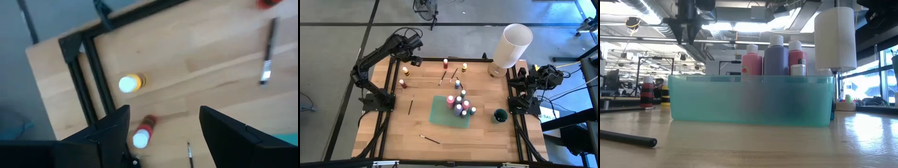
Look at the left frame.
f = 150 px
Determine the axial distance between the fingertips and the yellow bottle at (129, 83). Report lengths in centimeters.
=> 14.4 cm.
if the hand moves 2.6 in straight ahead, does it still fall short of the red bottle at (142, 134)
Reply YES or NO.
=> YES.
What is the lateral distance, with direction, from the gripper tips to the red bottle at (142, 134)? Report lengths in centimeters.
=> Left 2.5 cm.
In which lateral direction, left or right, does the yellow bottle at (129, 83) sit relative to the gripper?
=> Left.
